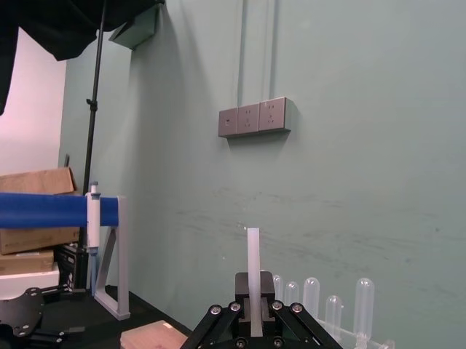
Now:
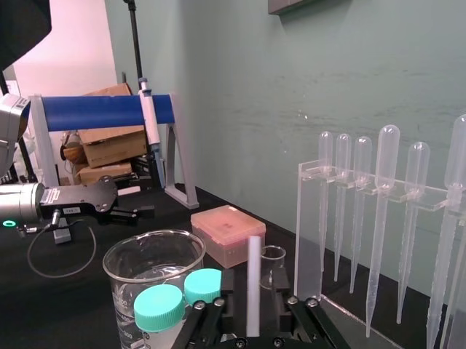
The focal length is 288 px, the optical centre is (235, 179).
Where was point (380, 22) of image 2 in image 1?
[306, 161]
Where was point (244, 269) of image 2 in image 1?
out of view
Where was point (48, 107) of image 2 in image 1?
out of view
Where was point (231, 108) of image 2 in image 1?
[174, 209]
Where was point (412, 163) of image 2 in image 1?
[329, 313]
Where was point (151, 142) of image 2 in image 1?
[89, 245]
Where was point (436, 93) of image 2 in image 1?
[350, 224]
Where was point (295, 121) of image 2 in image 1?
[234, 230]
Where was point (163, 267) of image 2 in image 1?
out of view
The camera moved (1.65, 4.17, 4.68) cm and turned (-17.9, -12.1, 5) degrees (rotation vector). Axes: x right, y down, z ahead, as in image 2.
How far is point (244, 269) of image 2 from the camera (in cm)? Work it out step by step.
Match in image 1: out of view, so can't triangulate
Estimated depth ~ 44.2 cm
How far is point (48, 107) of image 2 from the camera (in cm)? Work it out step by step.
Match in image 1: out of view, so can't triangulate
Estimated depth ~ 53.3 cm
